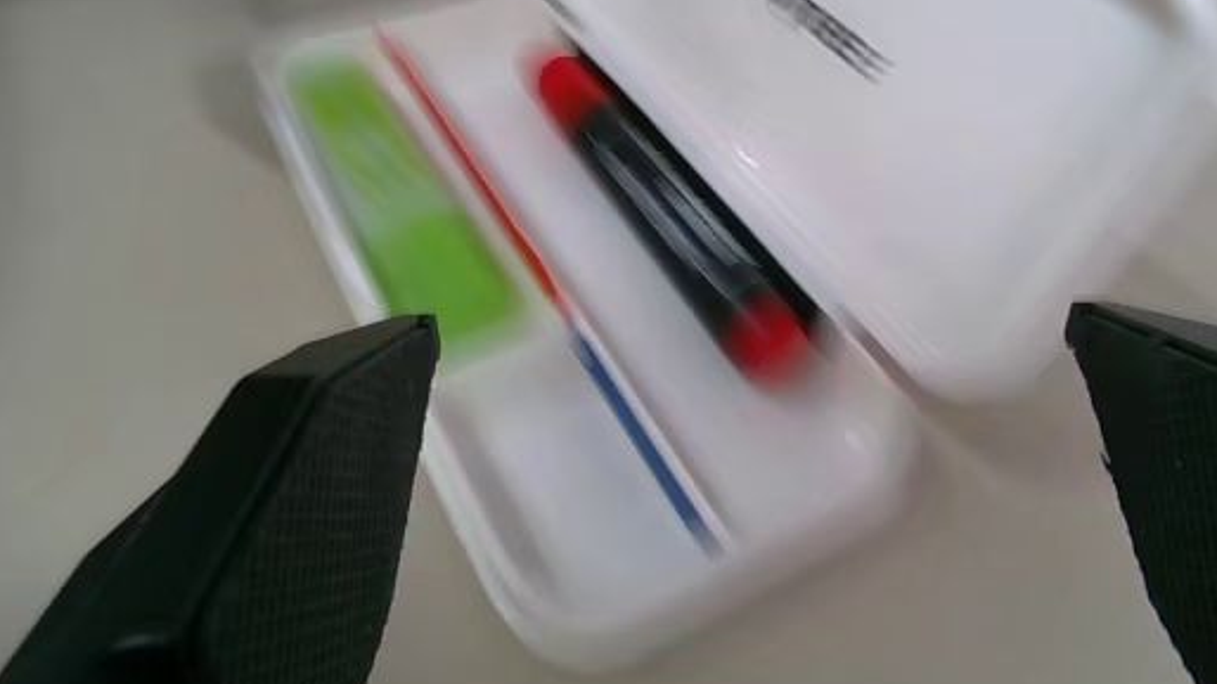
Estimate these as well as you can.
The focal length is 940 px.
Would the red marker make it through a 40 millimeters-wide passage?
yes
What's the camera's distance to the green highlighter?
222 millimeters
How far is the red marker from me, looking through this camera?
205 millimeters
